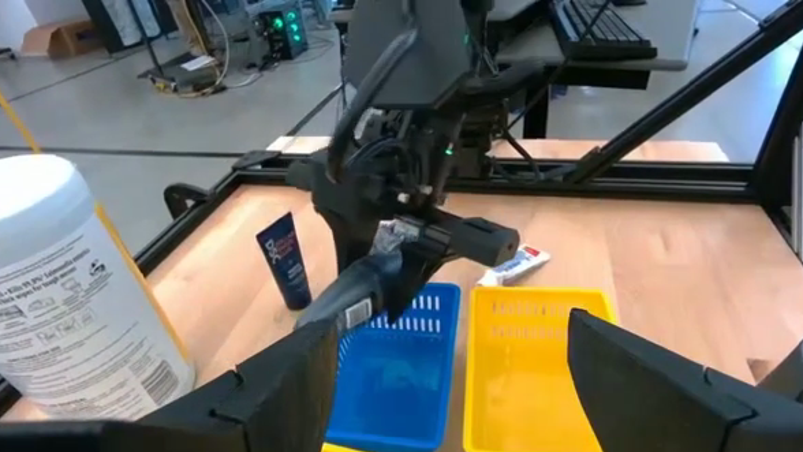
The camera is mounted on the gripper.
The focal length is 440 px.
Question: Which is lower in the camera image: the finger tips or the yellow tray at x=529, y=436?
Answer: the yellow tray at x=529, y=436

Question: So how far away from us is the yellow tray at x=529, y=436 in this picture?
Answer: 33.2 cm

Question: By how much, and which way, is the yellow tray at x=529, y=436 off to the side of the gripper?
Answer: right by 8.0 cm

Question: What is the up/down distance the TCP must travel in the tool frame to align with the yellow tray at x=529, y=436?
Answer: down by 18.9 cm

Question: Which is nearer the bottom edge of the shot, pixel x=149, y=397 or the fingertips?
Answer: pixel x=149, y=397

